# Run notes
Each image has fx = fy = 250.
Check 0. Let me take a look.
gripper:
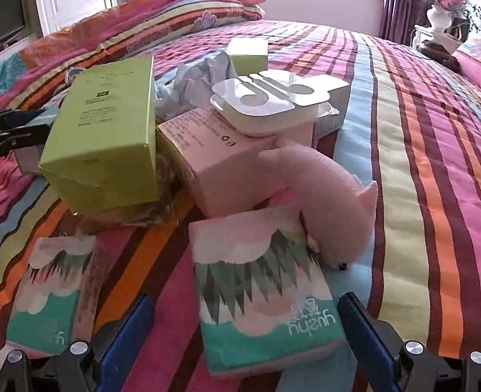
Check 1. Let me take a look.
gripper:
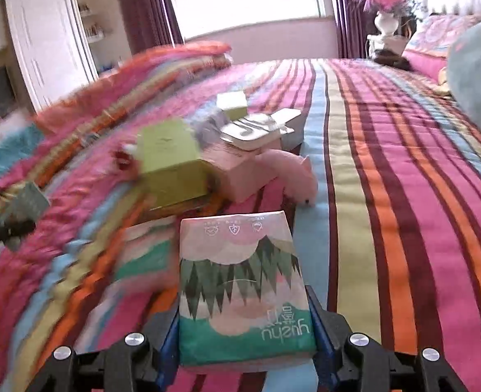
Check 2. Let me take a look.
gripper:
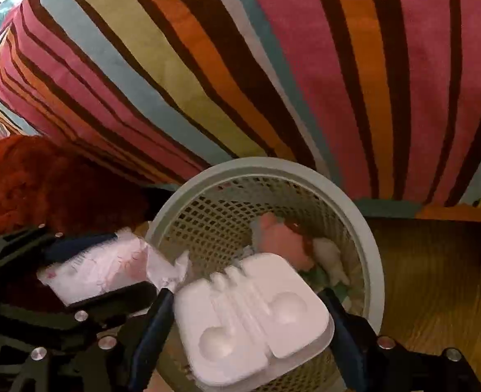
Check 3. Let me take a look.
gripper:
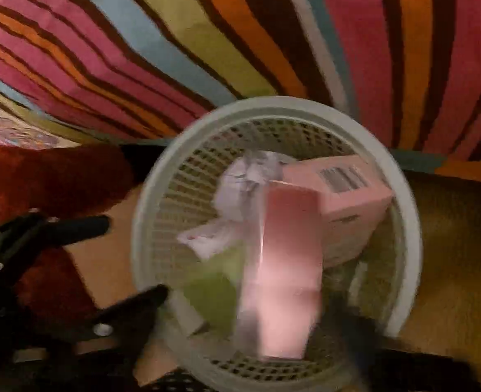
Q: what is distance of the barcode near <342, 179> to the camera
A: ~14.3 centimetres.
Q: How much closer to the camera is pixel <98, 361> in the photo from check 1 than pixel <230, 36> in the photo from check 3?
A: 7.0 centimetres.
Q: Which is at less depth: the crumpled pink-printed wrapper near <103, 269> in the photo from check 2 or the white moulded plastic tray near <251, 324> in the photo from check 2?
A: The white moulded plastic tray.
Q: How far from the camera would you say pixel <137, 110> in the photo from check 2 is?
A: ~20.2 centimetres.
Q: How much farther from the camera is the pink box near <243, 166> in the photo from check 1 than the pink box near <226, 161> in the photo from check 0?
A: 12.9 centimetres.
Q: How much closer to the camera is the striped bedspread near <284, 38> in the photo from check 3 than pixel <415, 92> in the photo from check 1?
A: 42.5 centimetres.
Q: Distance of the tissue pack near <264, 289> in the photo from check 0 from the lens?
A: ~9.6 centimetres.
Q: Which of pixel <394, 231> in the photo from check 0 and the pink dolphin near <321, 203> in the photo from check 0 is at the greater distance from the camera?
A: Pixel <394, 231> in the photo from check 0.
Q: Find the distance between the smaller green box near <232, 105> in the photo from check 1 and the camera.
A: ~40.1 centimetres.
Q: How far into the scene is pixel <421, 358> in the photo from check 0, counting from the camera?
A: ~5.3 centimetres.
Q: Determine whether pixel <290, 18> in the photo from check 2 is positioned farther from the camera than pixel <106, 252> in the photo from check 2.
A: No.
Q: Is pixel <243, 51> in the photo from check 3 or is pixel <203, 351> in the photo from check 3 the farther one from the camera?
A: Pixel <203, 351> in the photo from check 3.
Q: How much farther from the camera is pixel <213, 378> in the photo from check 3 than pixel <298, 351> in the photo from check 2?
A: 10.5 centimetres.
